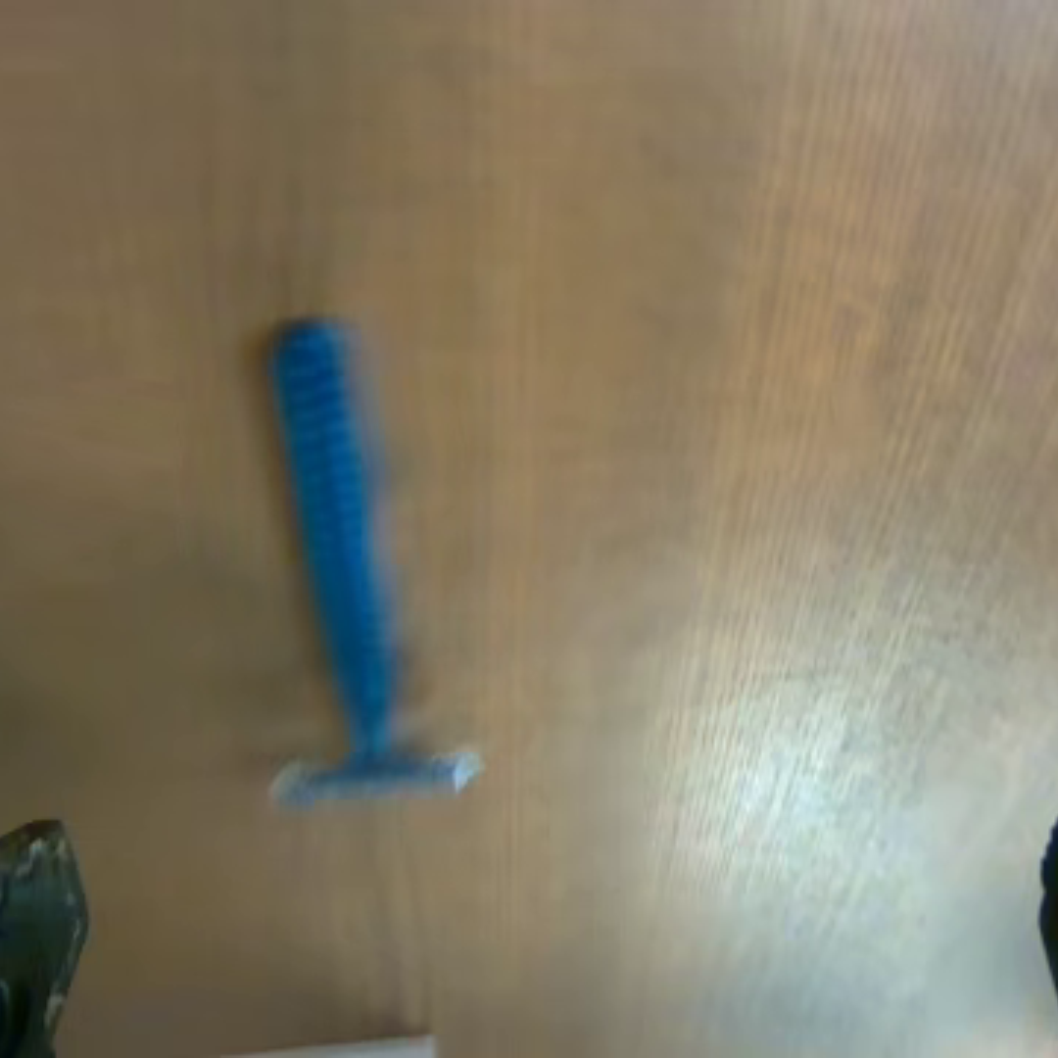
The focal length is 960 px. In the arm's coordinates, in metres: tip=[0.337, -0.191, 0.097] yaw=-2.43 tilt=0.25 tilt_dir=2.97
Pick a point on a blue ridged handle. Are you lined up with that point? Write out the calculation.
Blue ridged handle: at (324, 424)
Spot straight below the gripper: (455, 386)
Offset right in the image ≈ -0.025 m
Offset up in the image ≈ -0.005 m
Image right, in the arm's axes = (cos(yaw), sin(yaw)) = (cos(-2.43), sin(-2.43)) = (-0.757, -0.653)
Image up, in the arm's axes = (-sin(yaw), cos(yaw)) = (0.653, -0.757)
Move = offset right · image right + offset up · image up = -0.025 · (-0.757, -0.653) + (-0.005) · (0.653, -0.757) = (0.016, 0.020) m
Target = tip + move = (0.337, -0.191) + (0.016, 0.020) = (0.353, -0.171) m
Length of the move = √(0.016² + 0.020²) = 0.026 m
Lined up (within 0.02 m)? 0.026 ≥ 0.02, so no
